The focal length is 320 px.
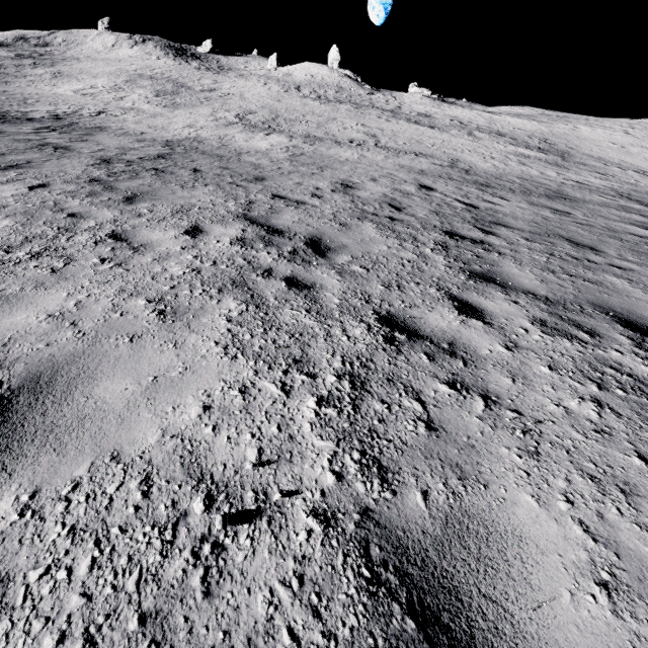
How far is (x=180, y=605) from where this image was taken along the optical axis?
1.30m

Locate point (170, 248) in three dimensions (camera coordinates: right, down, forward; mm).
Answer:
(-2082, -1024, 4398)

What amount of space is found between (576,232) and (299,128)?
20.7 metres

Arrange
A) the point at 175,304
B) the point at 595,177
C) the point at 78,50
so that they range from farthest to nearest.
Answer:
the point at 78,50, the point at 595,177, the point at 175,304

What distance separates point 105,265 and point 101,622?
356cm

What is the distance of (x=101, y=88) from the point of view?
32.5m

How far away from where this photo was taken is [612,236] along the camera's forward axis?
788 cm

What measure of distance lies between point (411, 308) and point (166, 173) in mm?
8370

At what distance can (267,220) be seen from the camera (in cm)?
599

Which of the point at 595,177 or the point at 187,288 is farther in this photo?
the point at 595,177

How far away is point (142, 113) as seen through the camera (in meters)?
23.2

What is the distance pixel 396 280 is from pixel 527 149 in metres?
26.3

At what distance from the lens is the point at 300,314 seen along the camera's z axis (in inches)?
127

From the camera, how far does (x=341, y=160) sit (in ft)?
48.7

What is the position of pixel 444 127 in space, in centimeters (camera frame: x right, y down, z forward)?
(1042, -1695, 2789)

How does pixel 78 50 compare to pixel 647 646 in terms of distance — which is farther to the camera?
pixel 78 50

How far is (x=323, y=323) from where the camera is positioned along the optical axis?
3121mm

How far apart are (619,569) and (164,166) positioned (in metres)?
11.8

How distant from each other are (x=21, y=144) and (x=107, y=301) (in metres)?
11.8

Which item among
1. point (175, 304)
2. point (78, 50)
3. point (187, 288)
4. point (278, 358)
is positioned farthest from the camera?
point (78, 50)

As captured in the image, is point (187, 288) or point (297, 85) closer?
point (187, 288)

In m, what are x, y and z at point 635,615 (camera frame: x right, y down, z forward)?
(1.32, 1.23, 1.37)

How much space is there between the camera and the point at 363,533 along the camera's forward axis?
1570 mm
